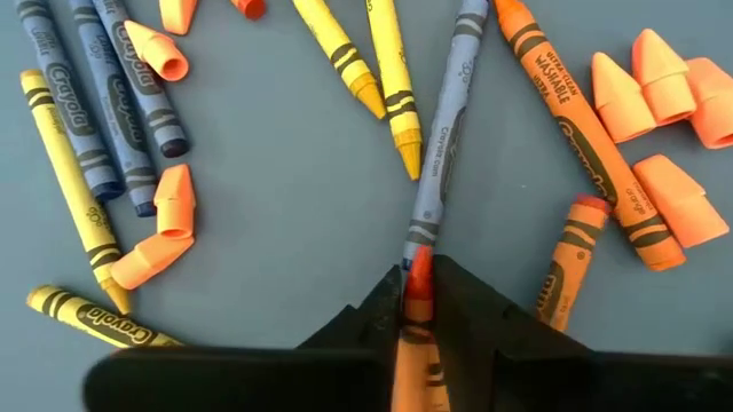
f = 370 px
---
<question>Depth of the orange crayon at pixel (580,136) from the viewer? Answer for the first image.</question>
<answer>99 millimeters.</answer>
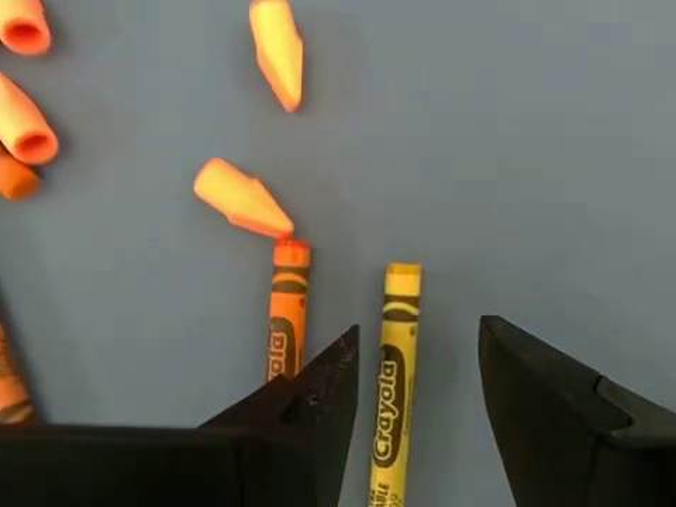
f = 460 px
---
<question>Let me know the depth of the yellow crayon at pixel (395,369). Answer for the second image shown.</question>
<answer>106 millimeters.</answer>
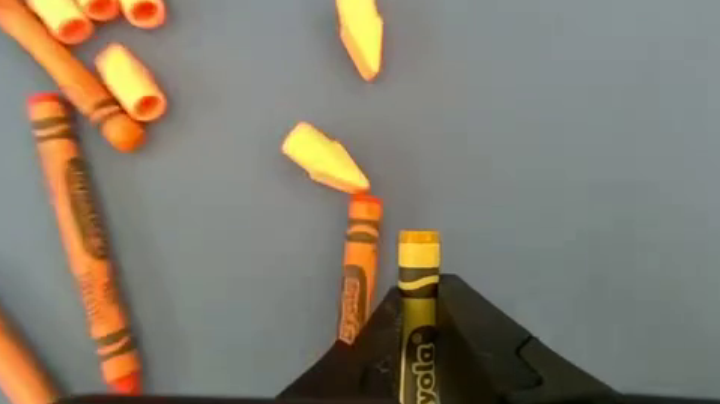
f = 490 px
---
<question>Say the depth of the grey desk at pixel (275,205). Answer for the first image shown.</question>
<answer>119 millimeters.</answer>
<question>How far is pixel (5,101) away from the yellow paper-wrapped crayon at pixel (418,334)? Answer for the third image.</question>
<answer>134 millimeters.</answer>
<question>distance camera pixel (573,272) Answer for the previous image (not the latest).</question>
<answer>115 millimeters.</answer>
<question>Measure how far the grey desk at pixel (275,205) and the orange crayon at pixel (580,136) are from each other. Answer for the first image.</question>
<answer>91 millimeters.</answer>
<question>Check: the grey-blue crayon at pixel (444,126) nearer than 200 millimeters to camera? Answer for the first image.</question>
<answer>Yes.</answer>
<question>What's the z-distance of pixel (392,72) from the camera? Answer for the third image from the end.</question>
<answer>108 millimeters.</answer>
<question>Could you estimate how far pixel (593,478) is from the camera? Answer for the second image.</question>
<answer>58 millimeters.</answer>
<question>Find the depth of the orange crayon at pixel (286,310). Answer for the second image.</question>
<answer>108 millimeters.</answer>
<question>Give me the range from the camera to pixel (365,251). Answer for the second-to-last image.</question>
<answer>116 millimeters.</answer>
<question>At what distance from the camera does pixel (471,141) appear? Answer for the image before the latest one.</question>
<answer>116 millimeters.</answer>
